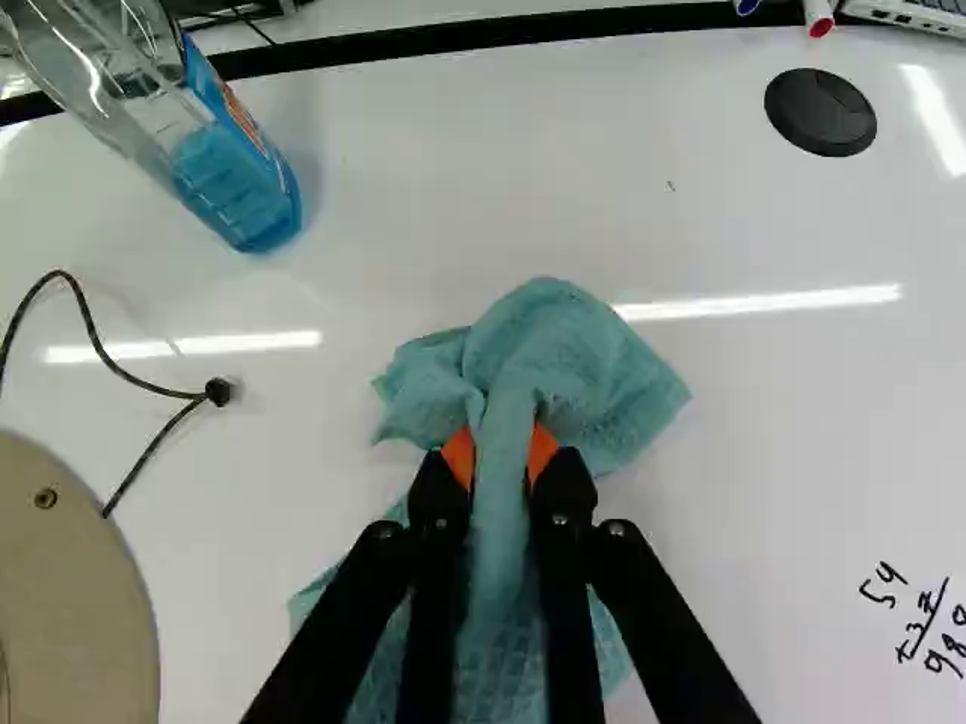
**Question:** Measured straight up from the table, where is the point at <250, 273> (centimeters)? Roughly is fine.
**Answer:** 0 cm.

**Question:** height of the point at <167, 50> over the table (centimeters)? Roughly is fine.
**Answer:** 12 cm.

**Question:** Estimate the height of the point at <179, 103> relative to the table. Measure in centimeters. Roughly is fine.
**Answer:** 10 cm.

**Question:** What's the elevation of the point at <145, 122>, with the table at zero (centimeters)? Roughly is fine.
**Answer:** 10 cm.

